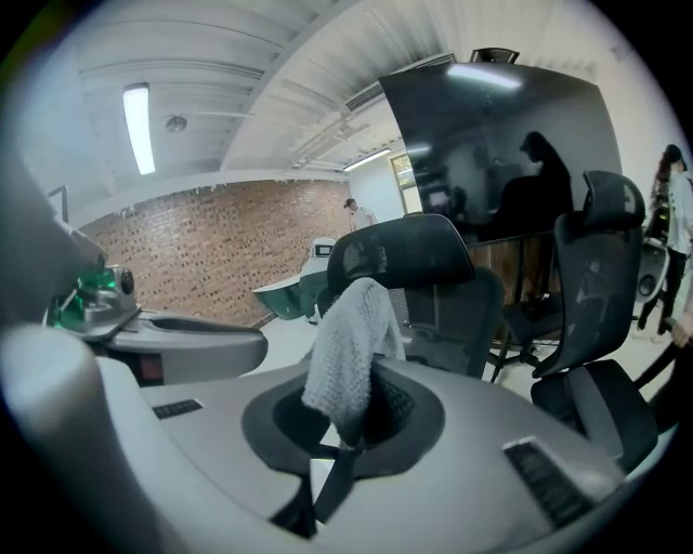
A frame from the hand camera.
In this image, the depth of the spot at 349,384 is roughly 8.1 centimetres.
Measured in 3D, the distance from the spot at 349,384 to the spot at 221,316 is 197.3 centimetres.
The camera's distance to the spot at 221,316 is greater than its distance to the spot at 353,403 by 138.9 centimetres.
